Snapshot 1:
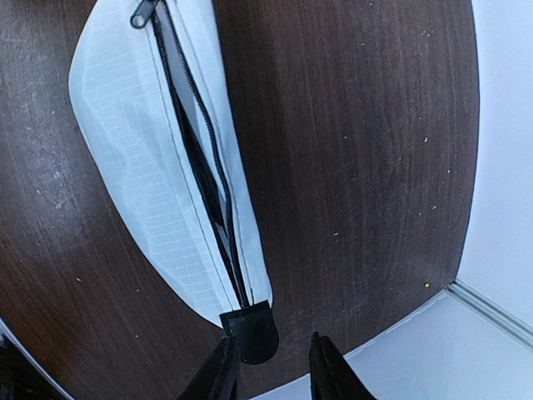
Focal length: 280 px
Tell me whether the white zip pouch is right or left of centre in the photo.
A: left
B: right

A: left

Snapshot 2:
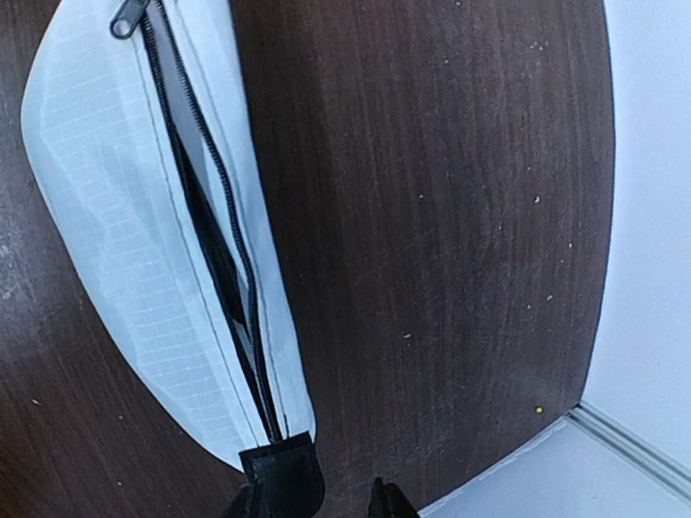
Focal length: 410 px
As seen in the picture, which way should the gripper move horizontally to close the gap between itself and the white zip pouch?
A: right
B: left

B: left

